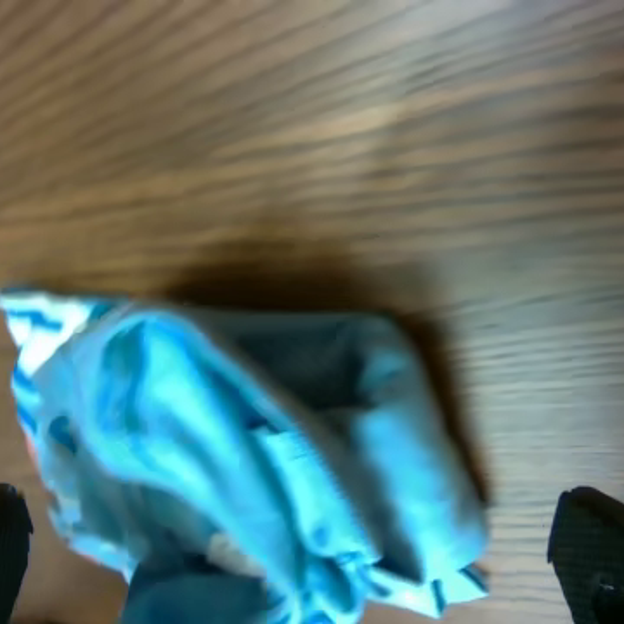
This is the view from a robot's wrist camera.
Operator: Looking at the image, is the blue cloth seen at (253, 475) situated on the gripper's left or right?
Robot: Left
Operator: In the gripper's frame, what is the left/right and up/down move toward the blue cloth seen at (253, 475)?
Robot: Left 12 millimetres, down 52 millimetres
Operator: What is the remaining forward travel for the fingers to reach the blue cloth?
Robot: 69 millimetres
